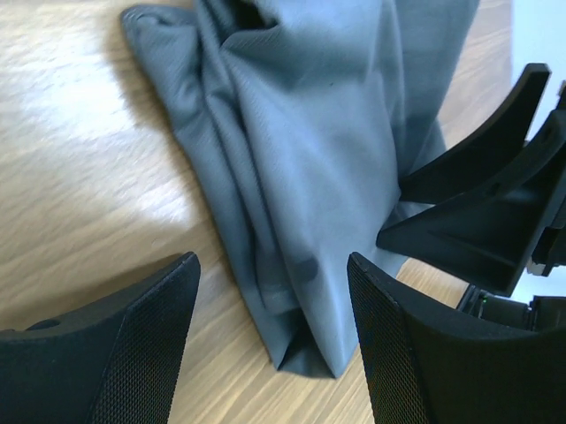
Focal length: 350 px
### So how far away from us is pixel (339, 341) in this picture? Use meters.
0.178

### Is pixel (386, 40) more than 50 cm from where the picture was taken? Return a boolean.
false

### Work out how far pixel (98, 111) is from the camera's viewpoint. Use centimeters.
11.9

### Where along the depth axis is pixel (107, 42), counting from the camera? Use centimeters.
11.9

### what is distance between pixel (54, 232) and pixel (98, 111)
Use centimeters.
4.4

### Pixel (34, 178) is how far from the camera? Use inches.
4.2

